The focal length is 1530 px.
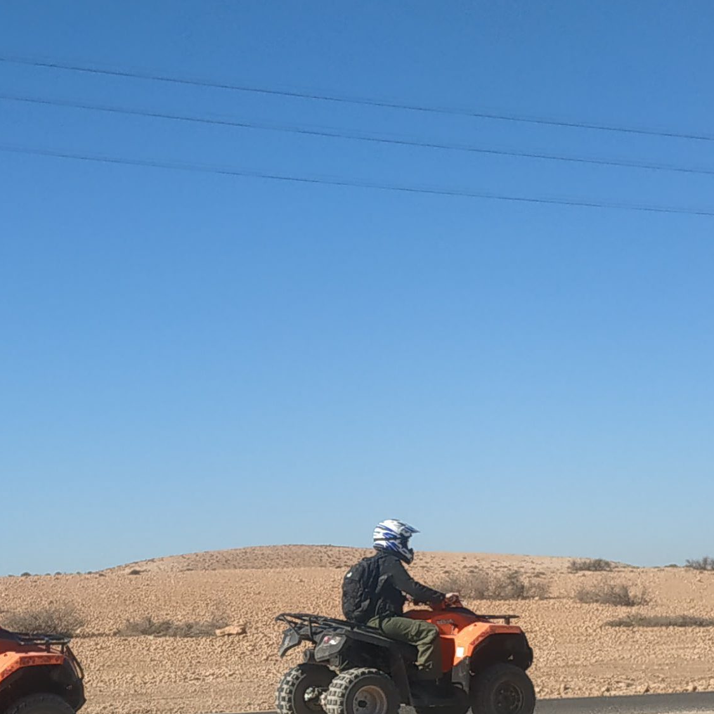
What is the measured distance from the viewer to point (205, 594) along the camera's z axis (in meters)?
44.9

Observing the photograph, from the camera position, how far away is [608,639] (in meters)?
28.9

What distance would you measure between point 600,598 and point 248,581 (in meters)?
12.0

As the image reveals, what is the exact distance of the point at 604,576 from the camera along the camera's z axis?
60864mm

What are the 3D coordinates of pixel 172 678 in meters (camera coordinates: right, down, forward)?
(-2.66, 4.64, 21.98)

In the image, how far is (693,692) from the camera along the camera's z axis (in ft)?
62.1

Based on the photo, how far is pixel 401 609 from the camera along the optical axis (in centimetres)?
1394

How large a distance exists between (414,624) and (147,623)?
2231 centimetres

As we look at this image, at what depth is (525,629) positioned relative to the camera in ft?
111

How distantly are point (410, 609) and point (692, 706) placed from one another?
336cm

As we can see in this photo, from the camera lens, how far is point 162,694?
769 inches

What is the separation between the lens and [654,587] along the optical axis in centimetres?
5190

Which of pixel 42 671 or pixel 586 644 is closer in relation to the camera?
pixel 42 671

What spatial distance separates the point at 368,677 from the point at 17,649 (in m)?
3.24

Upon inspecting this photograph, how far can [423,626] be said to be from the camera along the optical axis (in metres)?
13.7

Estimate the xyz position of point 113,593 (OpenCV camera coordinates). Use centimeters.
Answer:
(-738, 724, 4674)

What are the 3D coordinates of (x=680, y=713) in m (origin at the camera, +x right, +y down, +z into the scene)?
(3.45, 3.81, 15.98)

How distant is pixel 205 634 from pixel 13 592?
74.5 feet

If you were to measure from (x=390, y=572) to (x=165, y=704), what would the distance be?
576 centimetres
